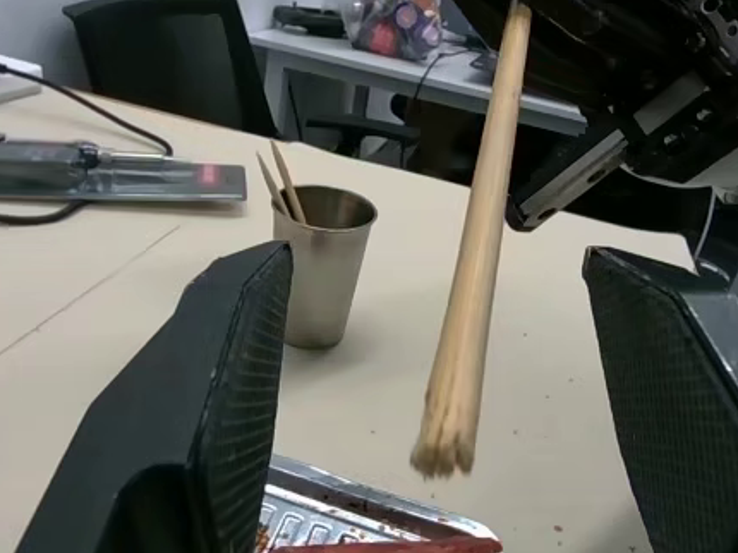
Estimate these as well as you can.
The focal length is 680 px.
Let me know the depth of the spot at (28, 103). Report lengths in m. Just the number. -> 0.743
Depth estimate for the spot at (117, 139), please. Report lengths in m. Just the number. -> 0.693
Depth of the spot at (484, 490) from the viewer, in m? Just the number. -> 0.341
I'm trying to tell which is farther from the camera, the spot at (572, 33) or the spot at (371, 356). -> spot at (371, 356)
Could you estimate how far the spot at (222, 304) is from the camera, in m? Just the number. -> 0.079
